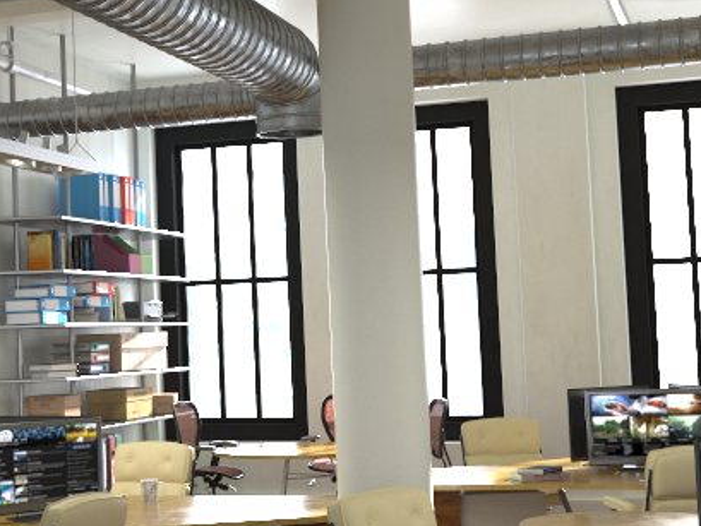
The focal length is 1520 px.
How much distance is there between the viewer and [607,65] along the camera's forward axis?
10726 mm

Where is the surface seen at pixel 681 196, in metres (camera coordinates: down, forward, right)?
(-0.93, 22.01, 4.49)

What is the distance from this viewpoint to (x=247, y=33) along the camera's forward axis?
8848mm

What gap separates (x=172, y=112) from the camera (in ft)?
39.6

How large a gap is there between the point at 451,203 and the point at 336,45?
1340cm

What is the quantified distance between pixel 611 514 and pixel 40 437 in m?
3.12

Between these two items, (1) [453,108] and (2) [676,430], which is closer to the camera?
(2) [676,430]

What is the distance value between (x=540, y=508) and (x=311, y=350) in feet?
17.2

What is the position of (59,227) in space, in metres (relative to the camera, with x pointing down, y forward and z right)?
(-0.32, 13.23, -2.57)

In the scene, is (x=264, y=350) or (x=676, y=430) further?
(x=264, y=350)

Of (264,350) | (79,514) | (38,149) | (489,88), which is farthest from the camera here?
(264,350)

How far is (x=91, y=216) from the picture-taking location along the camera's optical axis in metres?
13.6

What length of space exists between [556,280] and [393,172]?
6.35 metres

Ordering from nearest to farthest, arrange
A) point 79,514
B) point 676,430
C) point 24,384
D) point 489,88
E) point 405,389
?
point 79,514 < point 405,389 < point 676,430 < point 24,384 < point 489,88

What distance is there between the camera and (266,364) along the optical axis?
70.3ft

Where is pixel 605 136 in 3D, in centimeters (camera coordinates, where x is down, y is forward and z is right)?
(-119, 1474, 234)

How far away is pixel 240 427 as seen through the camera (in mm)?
15665

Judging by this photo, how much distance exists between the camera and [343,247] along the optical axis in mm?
8476

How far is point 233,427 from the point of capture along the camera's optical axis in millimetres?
15683

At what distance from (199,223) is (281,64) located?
11.9 m

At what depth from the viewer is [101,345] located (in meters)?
13.3

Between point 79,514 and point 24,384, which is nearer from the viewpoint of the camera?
point 79,514

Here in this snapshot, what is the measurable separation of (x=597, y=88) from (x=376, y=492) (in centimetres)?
842
